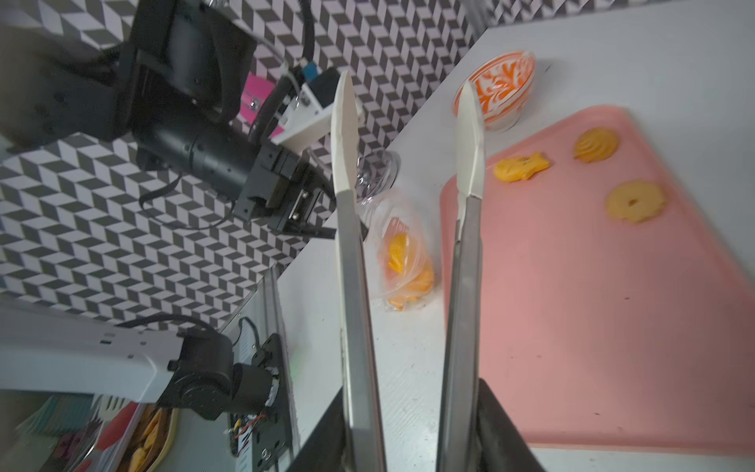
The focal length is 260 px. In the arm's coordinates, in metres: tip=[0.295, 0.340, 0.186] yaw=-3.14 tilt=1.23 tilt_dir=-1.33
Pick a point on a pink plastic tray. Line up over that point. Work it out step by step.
Pink plastic tray: pixel (617, 340)
Spot straight below the gripper: (398, 396)
Error right in the picture ≈ 0.088 m
Error up in the picture ≈ 0.056 m
Picture right, in the arm's axes = (cos(yaw), sin(yaw)) = (cos(-3.14), sin(-3.14)) = (-1.000, -0.002)
Picture up, in the arm's axes = (-sin(yaw), cos(yaw)) = (0.002, -1.000)
Move = error right × picture right + error up × picture up = 0.088 × (-1.000, -0.002) + 0.056 × (0.002, -1.000) = (-0.088, -0.056) m
New position = tip + move = (0.295, 0.340) + (-0.088, -0.056) = (0.207, 0.284) m
Length of the move = √((-0.088)² + (-0.056)²) = 0.104 m
Already lined up (within 0.02 m)? 0.104 ≥ 0.02, so no
